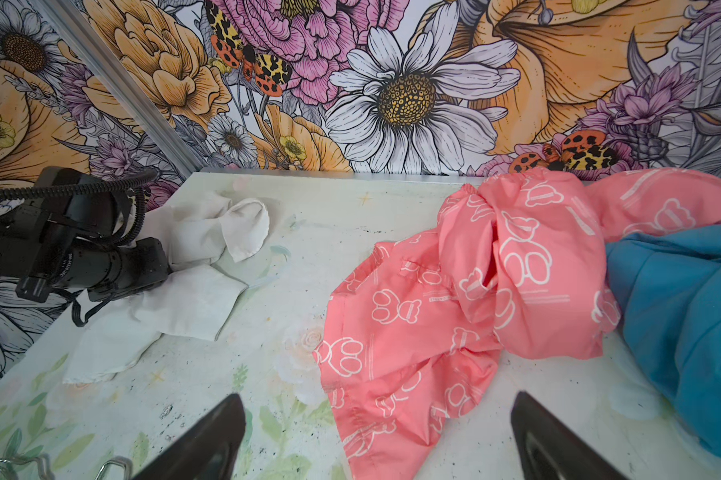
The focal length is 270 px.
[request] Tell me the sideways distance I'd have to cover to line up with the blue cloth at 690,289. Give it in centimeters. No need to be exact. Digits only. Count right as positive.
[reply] 26
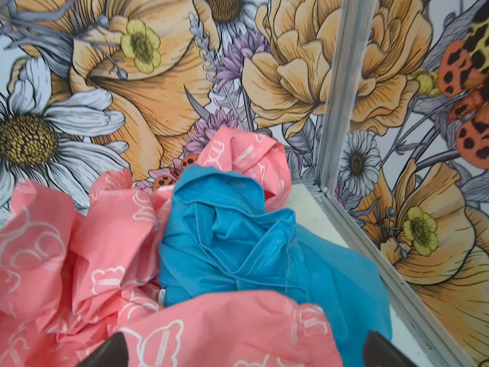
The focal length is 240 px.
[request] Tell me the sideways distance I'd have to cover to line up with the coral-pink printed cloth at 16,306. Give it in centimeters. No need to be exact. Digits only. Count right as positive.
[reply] -19
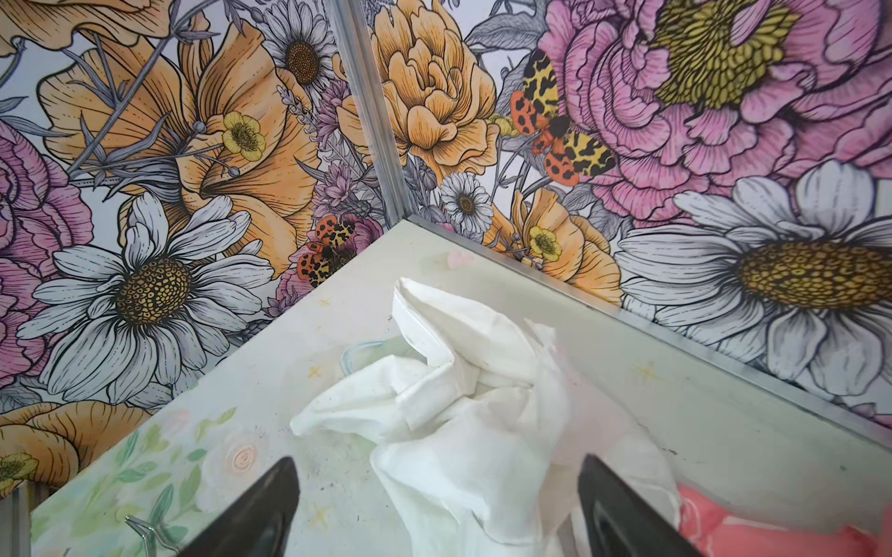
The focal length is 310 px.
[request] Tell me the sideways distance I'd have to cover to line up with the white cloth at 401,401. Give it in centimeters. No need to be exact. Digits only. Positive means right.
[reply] -3
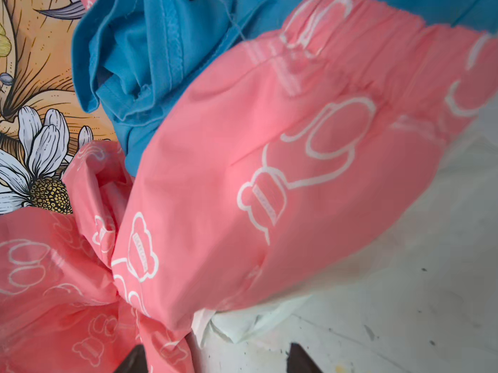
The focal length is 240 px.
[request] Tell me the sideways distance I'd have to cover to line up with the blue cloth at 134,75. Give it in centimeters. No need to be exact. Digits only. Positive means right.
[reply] -5
